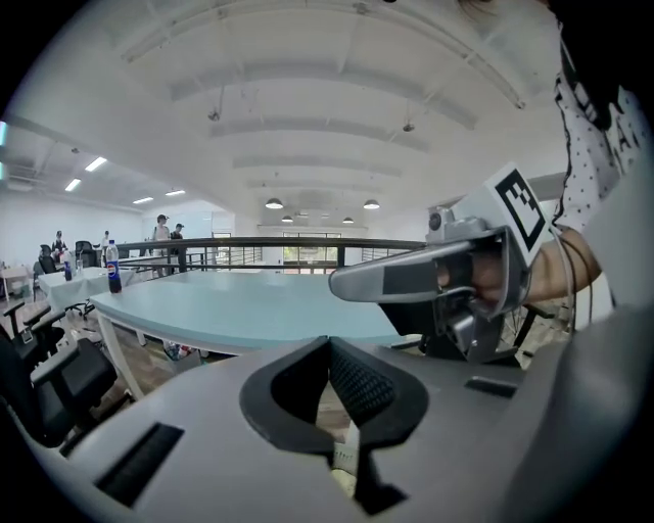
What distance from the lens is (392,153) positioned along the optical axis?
11.558 ft

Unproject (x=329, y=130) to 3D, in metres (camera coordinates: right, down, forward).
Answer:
(0.127, -2.959, 2.873)

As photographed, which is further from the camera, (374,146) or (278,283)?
(374,146)

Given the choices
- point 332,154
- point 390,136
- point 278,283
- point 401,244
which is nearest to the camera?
point 278,283

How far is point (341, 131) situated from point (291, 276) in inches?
144.48

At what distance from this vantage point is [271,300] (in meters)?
0.53

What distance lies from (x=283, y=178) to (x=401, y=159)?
3.78 m

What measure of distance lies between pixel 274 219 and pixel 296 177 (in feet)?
7.70

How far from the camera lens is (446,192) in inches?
114.95

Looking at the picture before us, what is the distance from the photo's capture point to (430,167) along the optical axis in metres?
3.22

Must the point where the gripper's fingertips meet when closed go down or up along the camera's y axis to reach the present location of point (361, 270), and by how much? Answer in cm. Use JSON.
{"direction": "up", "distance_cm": 4.6}

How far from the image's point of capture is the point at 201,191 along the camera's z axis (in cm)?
295.0

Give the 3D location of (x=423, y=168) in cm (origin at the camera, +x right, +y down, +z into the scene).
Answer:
(280.1, -258.8, 348.1)

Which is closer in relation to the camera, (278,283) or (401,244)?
(278,283)

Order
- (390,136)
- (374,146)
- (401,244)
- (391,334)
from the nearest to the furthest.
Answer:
(391,334)
(401,244)
(390,136)
(374,146)

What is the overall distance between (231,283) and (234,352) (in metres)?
0.52

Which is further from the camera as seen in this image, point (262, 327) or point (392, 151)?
point (392, 151)

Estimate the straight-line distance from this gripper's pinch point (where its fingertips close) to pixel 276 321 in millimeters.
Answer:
319

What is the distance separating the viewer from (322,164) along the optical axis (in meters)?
4.15

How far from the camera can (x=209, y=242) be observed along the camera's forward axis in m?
1.07

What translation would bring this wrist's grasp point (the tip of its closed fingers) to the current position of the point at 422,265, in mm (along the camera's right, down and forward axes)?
(55, -50, -22)

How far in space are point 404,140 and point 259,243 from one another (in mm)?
4148

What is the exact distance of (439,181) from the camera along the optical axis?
9.971 ft

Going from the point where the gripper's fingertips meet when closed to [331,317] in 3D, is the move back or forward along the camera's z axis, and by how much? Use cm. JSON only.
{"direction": "forward", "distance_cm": 30.9}

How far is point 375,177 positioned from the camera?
15.473 ft

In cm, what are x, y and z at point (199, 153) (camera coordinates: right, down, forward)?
(-284.5, -243.6, 249.8)

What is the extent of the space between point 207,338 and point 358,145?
14.942 ft
